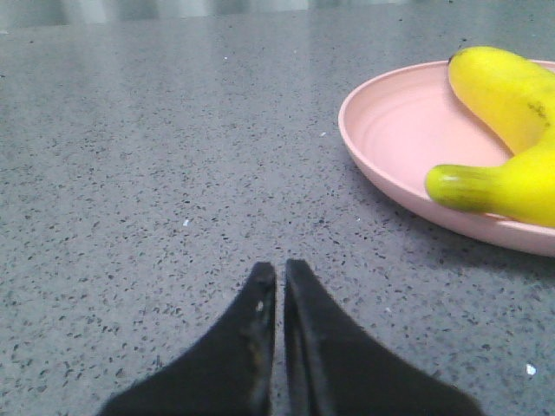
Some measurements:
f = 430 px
pink plate in frame	YES.
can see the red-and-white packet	NO.
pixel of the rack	Not visible.
